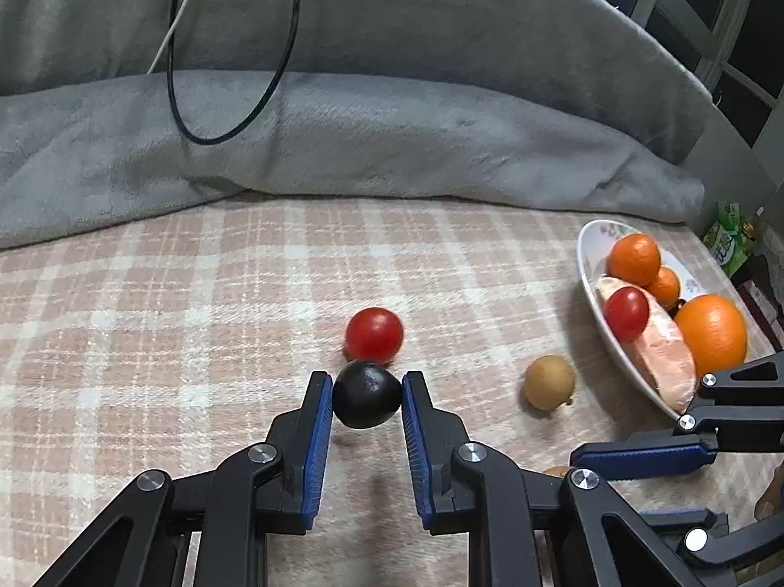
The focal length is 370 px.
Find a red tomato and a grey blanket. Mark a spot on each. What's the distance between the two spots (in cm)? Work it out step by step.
Red tomato: pixel (373, 334), depth ~ 15.3 cm
Grey blanket: pixel (314, 146), depth ~ 20.7 cm
Gap across the image ~ 10.8 cm
Depth gap = 20.7 - 15.3 = 5.4 cm
Distance = sqrt(gap across the image**2 + depth gap**2) = sqrt(10.8**2 + 5.4**2) = 12.1 cm
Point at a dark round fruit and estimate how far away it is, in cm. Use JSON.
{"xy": [366, 394], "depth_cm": 11.7}
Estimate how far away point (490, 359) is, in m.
0.182
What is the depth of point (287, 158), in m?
0.206
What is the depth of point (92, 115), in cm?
16.1
